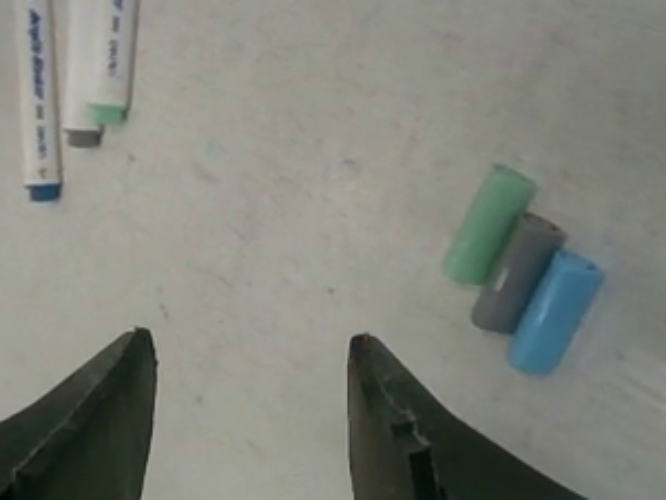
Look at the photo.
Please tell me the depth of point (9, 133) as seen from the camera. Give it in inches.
13.9
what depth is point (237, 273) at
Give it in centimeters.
28.5
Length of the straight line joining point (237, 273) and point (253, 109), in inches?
2.1
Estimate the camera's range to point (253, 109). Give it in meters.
0.274
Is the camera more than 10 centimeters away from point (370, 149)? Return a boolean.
true
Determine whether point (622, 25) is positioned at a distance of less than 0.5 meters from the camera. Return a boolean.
true
